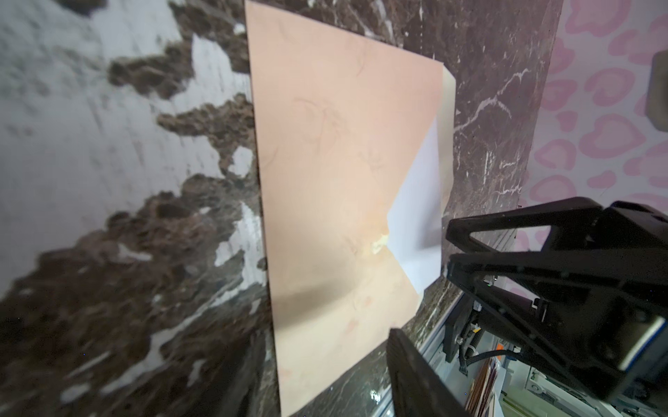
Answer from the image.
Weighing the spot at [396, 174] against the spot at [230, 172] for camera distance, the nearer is the spot at [230, 172].
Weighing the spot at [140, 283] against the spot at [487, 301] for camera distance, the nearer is the spot at [140, 283].
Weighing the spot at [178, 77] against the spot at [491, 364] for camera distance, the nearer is the spot at [178, 77].
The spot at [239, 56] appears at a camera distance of 3 in.
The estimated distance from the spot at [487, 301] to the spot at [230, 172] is 6 in.
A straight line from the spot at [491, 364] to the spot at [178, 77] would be 31 in long.
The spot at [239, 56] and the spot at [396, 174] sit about 4 in from each other.
